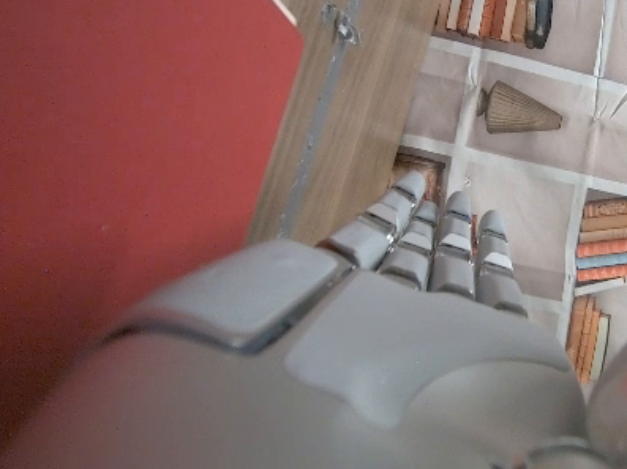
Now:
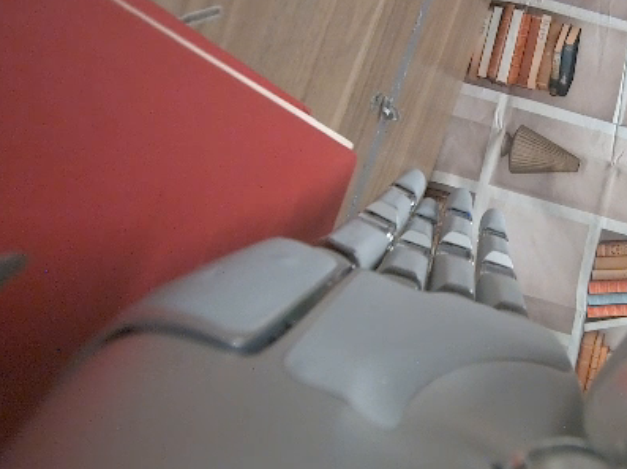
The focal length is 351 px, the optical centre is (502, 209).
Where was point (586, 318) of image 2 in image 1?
[576, 282]
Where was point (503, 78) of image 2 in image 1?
[474, 30]
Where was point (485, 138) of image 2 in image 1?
[459, 96]
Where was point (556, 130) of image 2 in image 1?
[535, 85]
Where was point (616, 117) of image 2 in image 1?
[597, 69]
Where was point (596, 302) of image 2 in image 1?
[585, 265]
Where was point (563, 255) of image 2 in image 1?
[548, 218]
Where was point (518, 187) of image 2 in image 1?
[498, 148]
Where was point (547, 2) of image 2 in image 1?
out of view
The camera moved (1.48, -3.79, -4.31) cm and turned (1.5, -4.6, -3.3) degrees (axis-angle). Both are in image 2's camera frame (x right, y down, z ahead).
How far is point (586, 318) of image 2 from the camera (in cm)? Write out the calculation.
Same point in image 1: (576, 282)
Lens distortion: small, but non-square pixels can throw off triangulation
Estimated depth ~ 58.3 cm
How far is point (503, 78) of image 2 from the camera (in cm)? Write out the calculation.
Same point in image 1: (474, 30)
Lens distortion: small, but non-square pixels can throw off triangulation
Estimated depth ~ 59.7 cm
